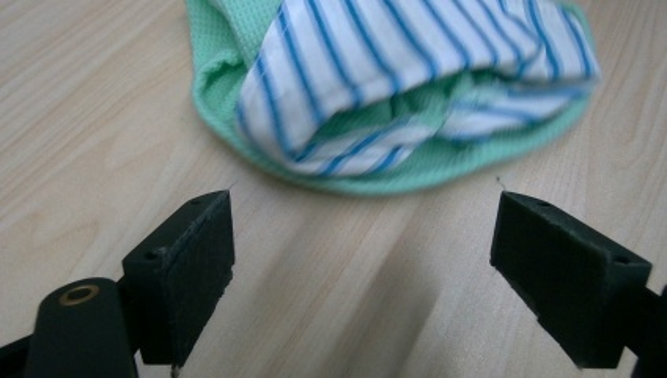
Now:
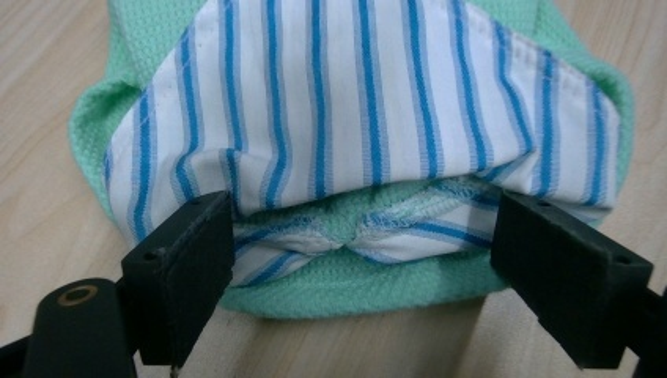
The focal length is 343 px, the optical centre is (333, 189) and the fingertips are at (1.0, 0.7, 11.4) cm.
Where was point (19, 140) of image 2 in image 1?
[117, 96]
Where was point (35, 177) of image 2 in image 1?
[128, 125]
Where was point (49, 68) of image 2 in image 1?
[144, 45]
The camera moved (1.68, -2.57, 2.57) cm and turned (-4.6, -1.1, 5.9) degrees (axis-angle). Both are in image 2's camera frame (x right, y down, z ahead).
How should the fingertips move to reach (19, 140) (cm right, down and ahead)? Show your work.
In image 1: (117, 96)
Lens distortion: small
Corrected for the turn = (117, 96) rotated by (4.6, 1.1, -5.9) degrees = (111, 90)
Disparity in x = 111 - 19 = 92 px
Pixels from centre = 111 - 333 = -222 px
Depth = (focal length * move right - pixels from centre * move ahead) / disparity = (343 * 1.68 - (-222) * 2.57) / 92 = (576.24 - (-570.54)) / 92 = 1146.78 / 92 = 12.5 cm
Right of the camera: about -11.6 cm
Down from the camera: about -1.8 cm
Offset = (right, down, depth) - fingertips = (-11.6, -1.8, 12.5) - (1.0, 0.7, 11.4) = (-12.6, -2.5, 1.1) cm
Would closing now pinch that exact spot? no
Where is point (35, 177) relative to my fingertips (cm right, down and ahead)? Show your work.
In image 1: (128, 125)
Lens distortion: small
Corrected for the turn = (128, 125) rotated by (4.6, 1.1, -5.9) degrees = (127, 118)
Disparity in x = 127 - 35 = 92 px
Pixels from centre = 127 - 333 = -206 px
Depth = (focal length * move right - pixels from centre * move ahead) / disparity = (343 * 1.68 - (-206) * 2.57) / 92 = (576.24 - (-529.42)) / 92 = 1105.66 / 92 = 12.0 cm
Right of the camera: about -10.6 cm
Down from the camera: about -0.4 cm
Offset = (right, down, depth) - fingertips = (-10.6, -0.4, 12.0) - (1.0, 0.7, 11.4) = (-11.6, -1.1, 0.6) cm
Would closing now pinch that exact spot? no
